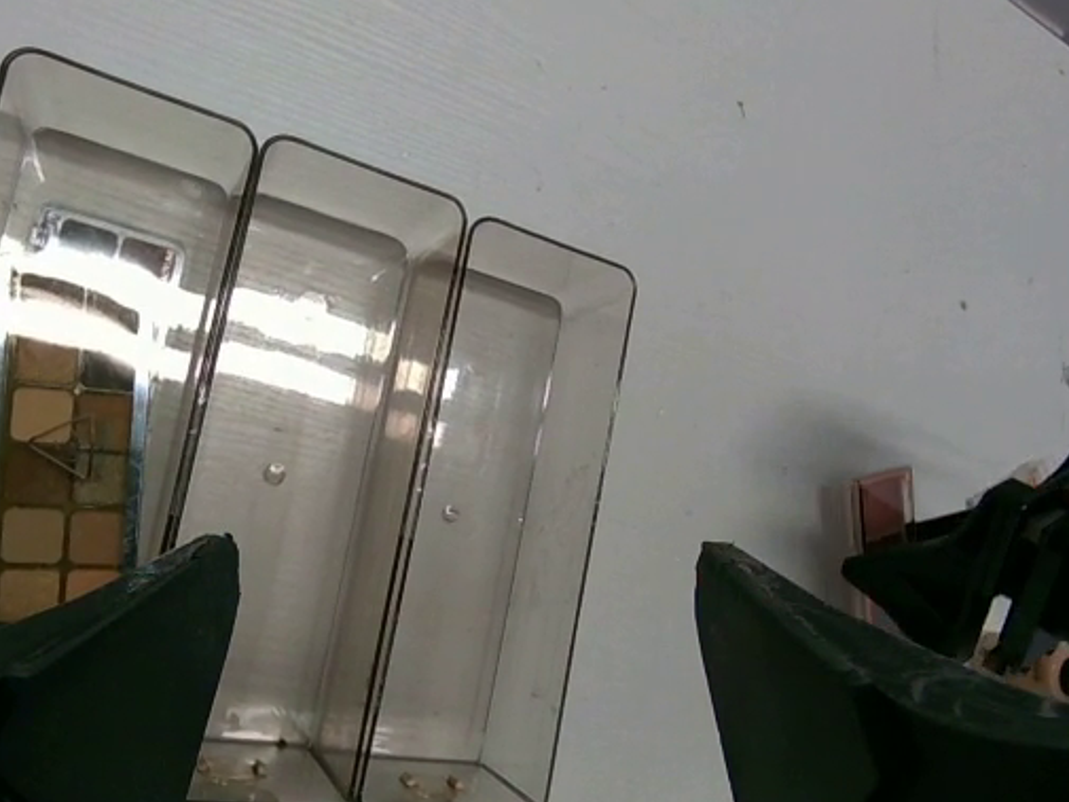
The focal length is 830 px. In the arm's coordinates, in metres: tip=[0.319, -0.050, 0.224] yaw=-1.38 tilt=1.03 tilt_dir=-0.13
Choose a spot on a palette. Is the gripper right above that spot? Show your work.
Palette: pixel (68, 375)
Spot straight below the gripper: (241, 535)
Offset right in the image ~ -0.065 m
Offset up in the image ~ 0.056 m
Image right, in the arm's axes = (cos(yaw), sin(yaw)) = (cos(-1.38), sin(-1.38)) = (0.190, -0.982)
Image up, in the arm's axes = (-sin(yaw), cos(yaw)) = (0.982, 0.190)
Move = offset right * image right + offset up * image up = -0.065 * (0.190, -0.982) + 0.056 * (0.982, 0.190) = (0.043, 0.074) m
Target = tip + move = (0.319, -0.050) + (0.043, 0.074) = (0.362, 0.024) m
Length of the move = sqrt(0.043**2 + 0.074**2) = 0.086 m
Lined up (within 0.02 m)? 0.086 >= 0.02, so no
